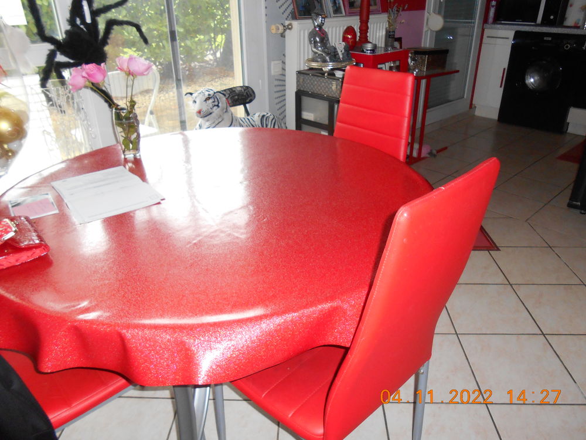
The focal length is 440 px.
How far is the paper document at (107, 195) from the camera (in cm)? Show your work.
Endpoints: (51, 183), (163, 199)
Real size ~ 31.6 cm
Size in the image = sqrt((163 - 51)**2 + (199 - 183)**2) = 113 px
Distance from the camera = focal length * real size / size in the image = 440 * 31.6 / 113 = 123.0 cm
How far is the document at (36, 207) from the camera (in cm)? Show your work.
Endpoints: (10, 212), (54, 203)
Real size ~ 11.4 cm
Size in the image = sqrt((54 - 10)**2 + (212 - 203)**2) = 45 px
Distance from the camera = focal length * real size / size in the image = 440 * 11.4 / 45 = 111.5 cm
